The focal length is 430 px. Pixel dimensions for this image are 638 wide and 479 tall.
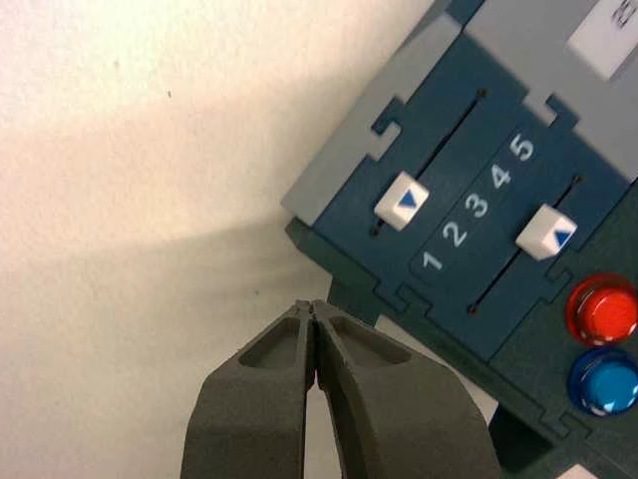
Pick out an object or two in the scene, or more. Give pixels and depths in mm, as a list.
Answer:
- red button [603,310]: 192 mm

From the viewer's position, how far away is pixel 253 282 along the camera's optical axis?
0.266 meters

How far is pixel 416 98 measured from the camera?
0.177m

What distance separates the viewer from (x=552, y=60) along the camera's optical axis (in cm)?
18.5

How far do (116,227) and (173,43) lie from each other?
112mm

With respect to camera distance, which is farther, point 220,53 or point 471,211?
point 220,53

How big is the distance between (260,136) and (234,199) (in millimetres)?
40

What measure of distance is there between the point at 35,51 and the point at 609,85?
285mm

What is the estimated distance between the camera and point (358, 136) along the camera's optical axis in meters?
0.176

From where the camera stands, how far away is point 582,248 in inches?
7.71

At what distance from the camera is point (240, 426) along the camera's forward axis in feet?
0.228

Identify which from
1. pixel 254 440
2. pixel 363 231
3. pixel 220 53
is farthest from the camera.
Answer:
pixel 220 53

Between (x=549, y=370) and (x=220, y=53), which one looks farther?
(x=220, y=53)

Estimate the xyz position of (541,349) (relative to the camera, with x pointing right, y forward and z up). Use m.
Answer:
(0.098, 0.199, -0.049)

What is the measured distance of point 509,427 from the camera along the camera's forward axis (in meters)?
0.221

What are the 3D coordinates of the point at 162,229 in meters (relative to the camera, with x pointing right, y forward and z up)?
(-0.094, 0.253, 0.006)

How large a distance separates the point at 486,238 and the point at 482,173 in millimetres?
27

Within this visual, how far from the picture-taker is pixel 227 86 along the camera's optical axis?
0.249 metres
